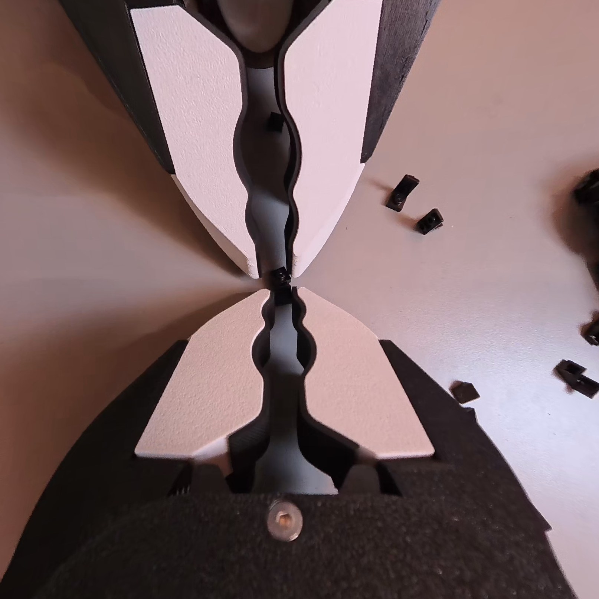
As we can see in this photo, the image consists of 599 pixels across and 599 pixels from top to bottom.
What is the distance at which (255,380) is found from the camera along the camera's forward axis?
0.080 metres

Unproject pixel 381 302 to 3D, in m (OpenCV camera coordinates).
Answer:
(0.041, 0.002, 0.155)

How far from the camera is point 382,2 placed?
0.083 m

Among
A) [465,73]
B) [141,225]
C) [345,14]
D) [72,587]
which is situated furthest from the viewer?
[465,73]

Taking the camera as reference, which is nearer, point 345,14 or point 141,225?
point 345,14

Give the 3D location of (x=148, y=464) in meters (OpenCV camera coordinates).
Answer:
(-0.031, 0.034, 0.059)

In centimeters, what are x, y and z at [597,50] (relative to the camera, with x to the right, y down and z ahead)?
(17.5, -14.6, 19.3)

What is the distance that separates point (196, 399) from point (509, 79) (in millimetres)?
237

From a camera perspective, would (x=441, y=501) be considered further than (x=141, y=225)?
No

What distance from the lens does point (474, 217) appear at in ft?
0.550

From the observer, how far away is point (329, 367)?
0.085 m

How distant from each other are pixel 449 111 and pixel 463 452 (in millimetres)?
184

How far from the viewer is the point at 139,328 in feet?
0.464

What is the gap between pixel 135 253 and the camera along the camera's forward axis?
0.484 ft

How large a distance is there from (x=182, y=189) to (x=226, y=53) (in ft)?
0.138

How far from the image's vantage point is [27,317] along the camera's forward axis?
0.450 feet

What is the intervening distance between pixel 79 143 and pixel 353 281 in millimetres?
160

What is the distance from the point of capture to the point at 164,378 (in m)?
0.079

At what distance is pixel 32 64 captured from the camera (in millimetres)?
159

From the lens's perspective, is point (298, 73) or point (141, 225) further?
point (141, 225)

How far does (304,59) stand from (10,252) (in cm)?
16.0

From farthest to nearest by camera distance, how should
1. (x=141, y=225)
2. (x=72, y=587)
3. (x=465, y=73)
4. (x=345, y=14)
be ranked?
(x=465, y=73) → (x=141, y=225) → (x=345, y=14) → (x=72, y=587)

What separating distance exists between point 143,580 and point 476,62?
259mm
